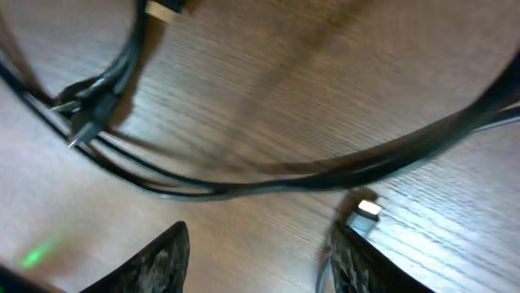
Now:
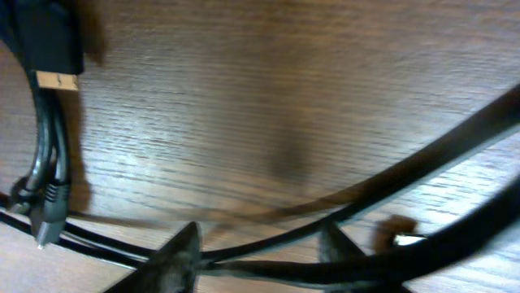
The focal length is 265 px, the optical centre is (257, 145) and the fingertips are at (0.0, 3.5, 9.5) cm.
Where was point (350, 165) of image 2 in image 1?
[346, 139]
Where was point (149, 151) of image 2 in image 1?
[197, 89]
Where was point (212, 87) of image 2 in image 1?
[269, 54]
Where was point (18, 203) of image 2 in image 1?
[72, 101]
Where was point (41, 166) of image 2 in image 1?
[108, 76]
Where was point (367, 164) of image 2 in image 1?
[357, 142]
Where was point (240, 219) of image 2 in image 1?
[248, 165]
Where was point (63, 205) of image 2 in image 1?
[108, 114]
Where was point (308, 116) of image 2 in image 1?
[328, 94]
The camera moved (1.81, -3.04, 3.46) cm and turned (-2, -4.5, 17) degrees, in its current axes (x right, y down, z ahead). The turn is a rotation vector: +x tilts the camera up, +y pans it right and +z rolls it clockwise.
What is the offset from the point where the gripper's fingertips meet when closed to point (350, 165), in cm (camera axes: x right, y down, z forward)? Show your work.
In image 1: (346, 139)
Lens distortion: small
With the camera's turn undone = (346, 139) rotated by (2, 4.5, -17) degrees = (363, 100)
Shift in y = 100 - 165 = -65 px
Pixels from centre = 100 - 145 = -45 px
Depth = (focal length × move down - pixels from centre × move ahead) / shift = (265 × (-3.04) - (-45) × 3.46) / (-65) = (-805.6 - (-155.7)) / (-65) = -649.9 / (-65) = 10.0 cm
Right of the camera = (x - centre x) × depth / focal length = (350 - 257) × 10.0 / 265 = 3.5 cm
Down from the camera = (y - centre y) × depth / focal length = (165 - 145) × 10.0 / 265 = 0.8 cm
From the fingertips = (right, down, depth) - fingertips = (3.5, 0.8, 10.0) - (0.0, 3.5, 9.5) = (3.5, -2.7, 0.5) cm
Between the fingers? no
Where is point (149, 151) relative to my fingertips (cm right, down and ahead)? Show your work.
In image 1: (197, 89)
Lens distortion: small
With the camera's turn undone = (197, 89) rotated by (2, 4.5, -17) degrees = (203, 97)
Shift in x = 203 - 149 = 54 px
Pixels from centre = 203 - 257 = -54 px
Depth = (focal length × move right - pixels from centre × move ahead) / shift = (265 × 1.81 - (-54) × 3.46) / 54 = (479.65 - (-186.84)) / 54 = 666.49 / 54 = 12.3 cm
Right of the camera = (x - centre x) × depth / focal length = (149 - 257) × 12.3 / 265 = -5.0 cm
Down from the camera = (y - centre y) × depth / focal length = (151 - 145) × 12.3 / 265 = 0.3 cm
From the fingertips = (right, down, depth) - fingertips = (-5.0, 0.3, 12.3) - (0.0, 3.5, 9.5) = (-5.0, -3.2, 2.8) cm
Between the fingers? no
